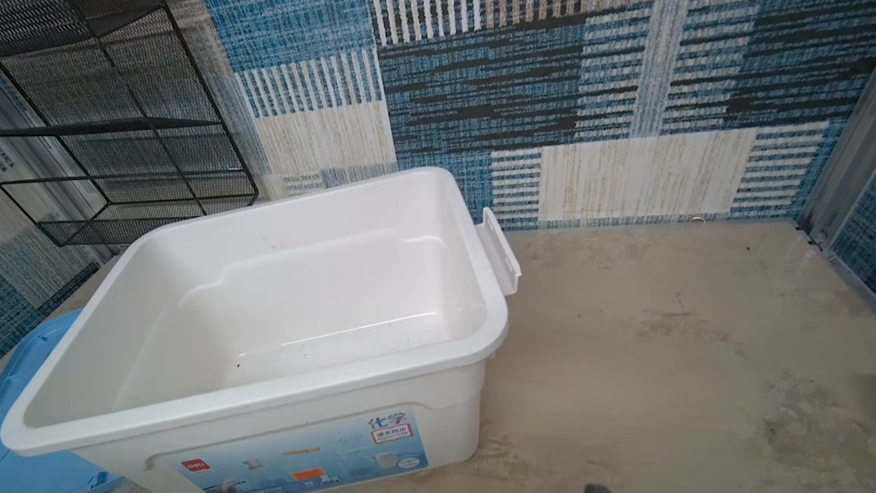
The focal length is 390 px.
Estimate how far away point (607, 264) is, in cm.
50.1
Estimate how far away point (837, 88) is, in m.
0.439
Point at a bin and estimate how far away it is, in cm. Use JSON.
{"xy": [276, 348], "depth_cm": 48.6}
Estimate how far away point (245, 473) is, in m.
0.300
